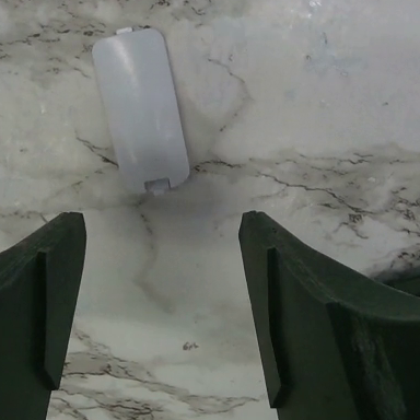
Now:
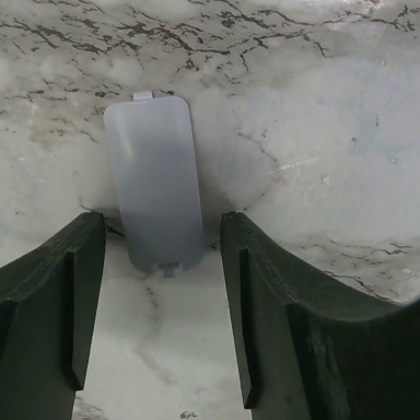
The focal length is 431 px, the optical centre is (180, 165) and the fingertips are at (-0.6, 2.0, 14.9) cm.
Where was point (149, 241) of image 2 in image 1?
[139, 164]
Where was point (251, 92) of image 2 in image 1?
[215, 21]
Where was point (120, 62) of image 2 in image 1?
[103, 4]
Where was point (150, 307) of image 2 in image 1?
[145, 234]
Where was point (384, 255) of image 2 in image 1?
[349, 165]
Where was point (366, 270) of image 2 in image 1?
[336, 181]
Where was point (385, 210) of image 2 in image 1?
[344, 121]
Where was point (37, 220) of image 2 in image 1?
[39, 155]
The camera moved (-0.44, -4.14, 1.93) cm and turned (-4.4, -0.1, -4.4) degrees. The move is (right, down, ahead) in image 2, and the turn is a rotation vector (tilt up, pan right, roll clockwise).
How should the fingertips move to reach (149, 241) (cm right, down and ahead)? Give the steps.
Match in image 1: (139, 164)
Lens distortion: small
Corrected for the turn = (139, 164) rotated by (4.4, 0.1, 4.4) degrees = (141, 128)
Shift in y = 128 - 241 = -113 px
Pixels from centre = 128 - 165 = -37 px
Depth = (focal length * move down - pixels from centre * move ahead) / shift = (431 * (-4.14) - (-37) * 1.93) / (-113) = (-1784.34 - (-71.41)) / (-113) = -1712.93 / (-113) = 15.2 cm
Right of the camera = (x - centre x) * depth / focal length = (149 - 180) * 15.2 / 431 = -1.1 cm
Down from the camera = (y - centre y) * depth / focal length = (241 - 165) * 15.2 / 431 = 2.7 cm
From the fingertips = (right, down, depth) - fingertips = (-1.1, 2.7, 15.2) - (-0.6, 2.0, 14.9) = (-0.5, 0.7, 0.3) cm
Between the fingers? yes
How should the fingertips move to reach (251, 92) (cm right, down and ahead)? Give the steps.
Match in image 1: (215, 21)
Lens distortion: small
Corrected for the turn = (215, 21) rotated by (4.4, 0.1, 4.4) degrees = (229, -14)
Shift in y = -14 - 92 = -106 px
Pixels from centre = -14 - 165 = -179 px
Depth = (focal length * move down - pixels from centre * move ahead) / shift = (431 * (-4.14) - (-179) * 1.93) / (-106) = (-1784.34 - (-345.47)) / (-106) = -1438.87 / (-106) = 13.6 cm
Right of the camera = (x - centre x) * depth / focal length = (251 - 180) * 13.6 / 431 = 2.2 cm
Down from the camera = (y - centre y) * depth / focal length = (92 - 165) * 13.6 / 431 = -2.3 cm
From the fingertips = (right, down, depth) - fingertips = (2.2, -2.3, 13.6) - (-0.6, 2.0, 14.9) = (2.8, -4.3, -1.3) cm
Between the fingers? no
